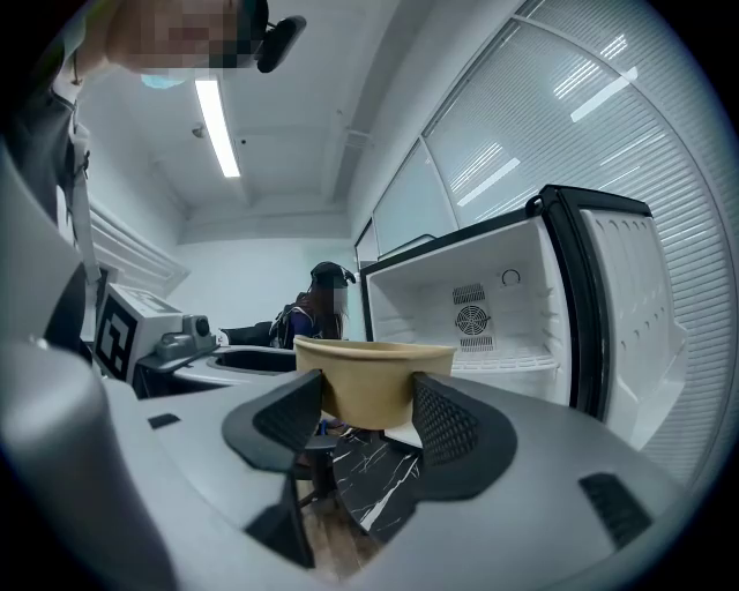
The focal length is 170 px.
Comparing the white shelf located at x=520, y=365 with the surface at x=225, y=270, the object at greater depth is the surface at x=225, y=270.
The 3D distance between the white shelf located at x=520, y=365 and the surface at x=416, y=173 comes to 57.9 inches.
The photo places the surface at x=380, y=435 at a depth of 14.7 inches.
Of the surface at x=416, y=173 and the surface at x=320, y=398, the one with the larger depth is the surface at x=416, y=173.
